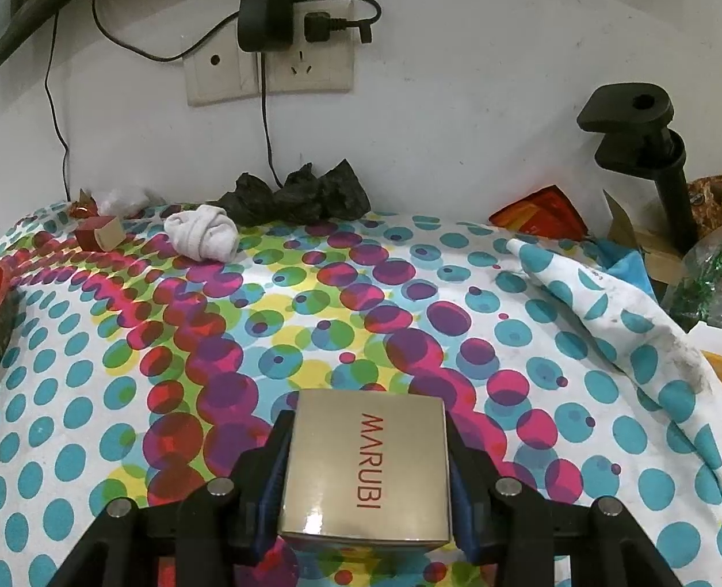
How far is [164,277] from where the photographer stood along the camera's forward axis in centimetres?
25.0

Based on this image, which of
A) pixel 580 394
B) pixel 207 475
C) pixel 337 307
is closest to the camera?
pixel 207 475

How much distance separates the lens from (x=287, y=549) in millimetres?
107

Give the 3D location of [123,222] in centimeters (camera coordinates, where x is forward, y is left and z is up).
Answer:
(34.8, 28.2, 9.1)

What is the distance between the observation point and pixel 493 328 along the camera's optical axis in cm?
20.3

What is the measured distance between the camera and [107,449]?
13.5cm

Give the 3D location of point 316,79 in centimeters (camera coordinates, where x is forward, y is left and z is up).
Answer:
(26.2, 3.8, 18.5)

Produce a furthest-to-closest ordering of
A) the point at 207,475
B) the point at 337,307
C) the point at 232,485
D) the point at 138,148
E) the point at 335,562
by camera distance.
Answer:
1. the point at 138,148
2. the point at 337,307
3. the point at 207,475
4. the point at 335,562
5. the point at 232,485

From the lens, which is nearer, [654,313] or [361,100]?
[654,313]

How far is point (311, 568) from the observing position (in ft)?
0.332

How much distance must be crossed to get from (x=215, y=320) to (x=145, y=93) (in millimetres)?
291

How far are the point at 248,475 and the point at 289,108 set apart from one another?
0.992 feet

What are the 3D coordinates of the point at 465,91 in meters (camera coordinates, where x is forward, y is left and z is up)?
(0.249, -0.085, 0.168)

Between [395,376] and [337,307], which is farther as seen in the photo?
[337,307]

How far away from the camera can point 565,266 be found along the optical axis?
0.193 metres

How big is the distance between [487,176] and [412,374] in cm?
20.3

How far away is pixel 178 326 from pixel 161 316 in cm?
2.1

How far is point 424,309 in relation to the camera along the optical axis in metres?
0.217

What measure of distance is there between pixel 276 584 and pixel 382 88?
0.330 metres

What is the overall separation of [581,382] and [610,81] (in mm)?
250

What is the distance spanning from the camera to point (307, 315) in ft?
0.703

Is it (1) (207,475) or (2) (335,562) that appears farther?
(1) (207,475)

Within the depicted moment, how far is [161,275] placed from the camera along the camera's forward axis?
0.251 metres
